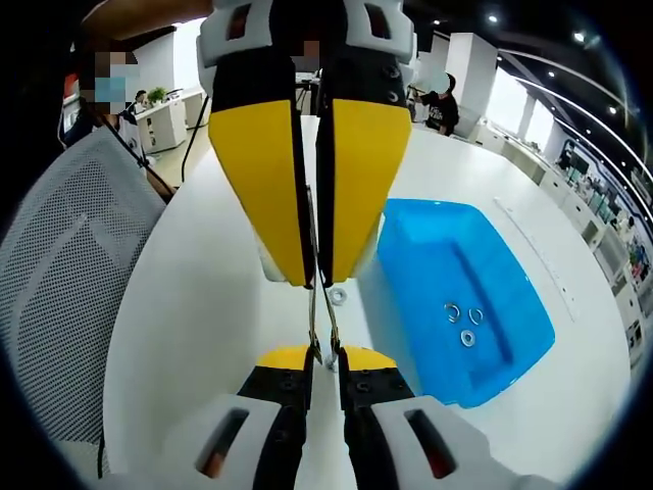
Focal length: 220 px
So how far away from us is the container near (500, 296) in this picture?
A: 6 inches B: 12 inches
A
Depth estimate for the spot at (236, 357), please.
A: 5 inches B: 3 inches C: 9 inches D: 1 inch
A
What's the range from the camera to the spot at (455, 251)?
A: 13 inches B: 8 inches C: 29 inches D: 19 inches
B
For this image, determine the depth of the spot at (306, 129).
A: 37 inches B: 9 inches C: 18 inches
C
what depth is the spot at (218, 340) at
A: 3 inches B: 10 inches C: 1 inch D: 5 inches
D
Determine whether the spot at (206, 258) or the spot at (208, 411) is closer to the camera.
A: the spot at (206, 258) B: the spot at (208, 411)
B
